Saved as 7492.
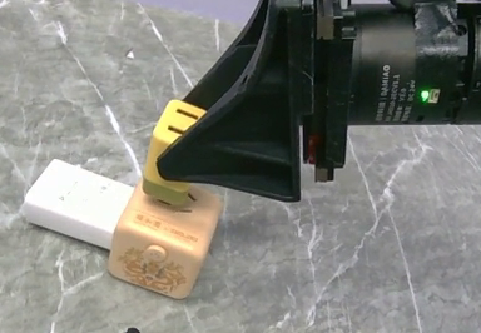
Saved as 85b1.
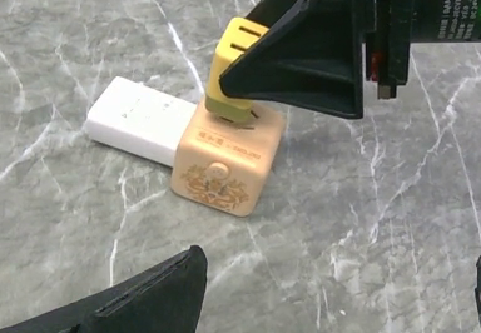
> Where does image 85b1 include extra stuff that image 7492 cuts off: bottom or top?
bottom
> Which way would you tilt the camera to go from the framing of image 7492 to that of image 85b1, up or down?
down
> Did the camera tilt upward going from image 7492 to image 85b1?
no
